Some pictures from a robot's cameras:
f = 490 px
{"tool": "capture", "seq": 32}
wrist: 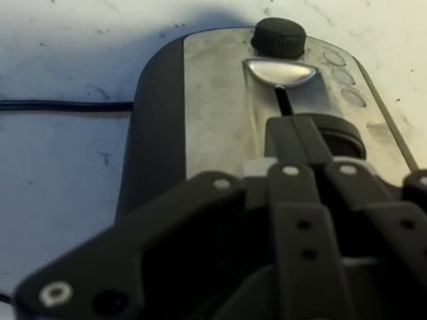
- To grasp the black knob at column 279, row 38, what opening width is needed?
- 2.7 cm
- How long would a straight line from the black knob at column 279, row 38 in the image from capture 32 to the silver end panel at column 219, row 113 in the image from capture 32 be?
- 6.4 cm
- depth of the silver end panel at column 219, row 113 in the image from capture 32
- 20.9 cm
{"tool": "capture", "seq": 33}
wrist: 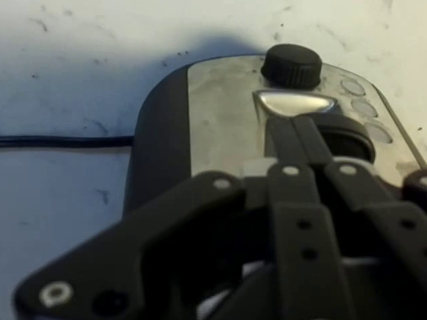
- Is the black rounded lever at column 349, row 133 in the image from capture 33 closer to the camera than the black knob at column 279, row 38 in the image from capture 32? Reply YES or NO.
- YES
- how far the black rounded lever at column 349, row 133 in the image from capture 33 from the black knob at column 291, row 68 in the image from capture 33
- 4.4 cm
